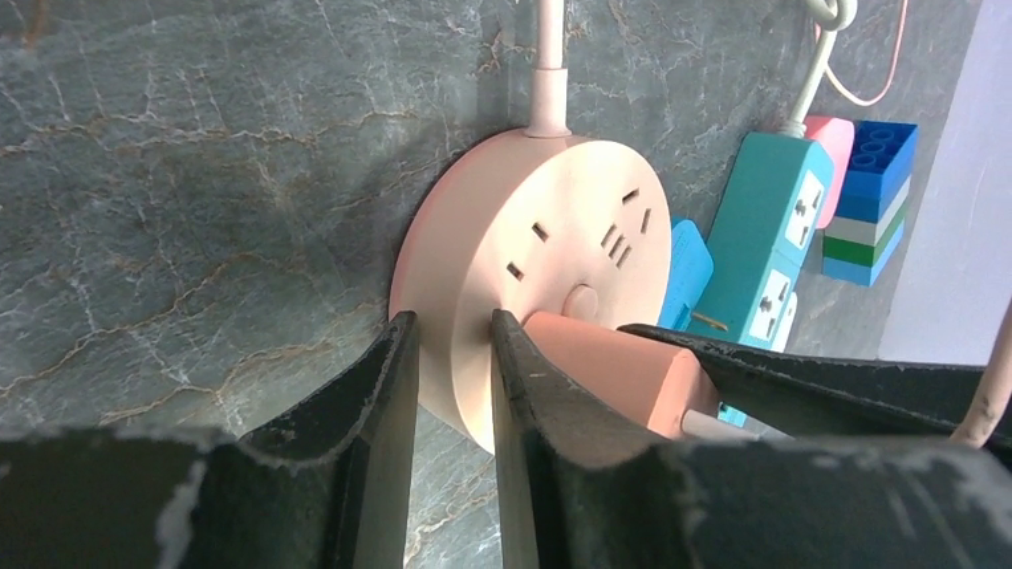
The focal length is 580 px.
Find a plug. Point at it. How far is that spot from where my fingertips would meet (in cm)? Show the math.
Where the fingertips would meet: at (451, 324), depth ≈ 14.9 cm
Plug: at (612, 365), depth ≈ 13.5 cm
Forward = object depth - fingertip depth = 13.5 - 14.9 = -1.4 cm
Right of the fingertips ≈ 3.8 cm
Down from the fingertips ≈ 0.8 cm
Straight-line distance = sqrt(forward^2 + right^2 + down^2) = sqrt((-1.4)^2 + 3.8^2 + 0.8^2) = 4.1 cm
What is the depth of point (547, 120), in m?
0.161
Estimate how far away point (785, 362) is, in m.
0.131
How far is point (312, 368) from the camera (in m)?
0.151
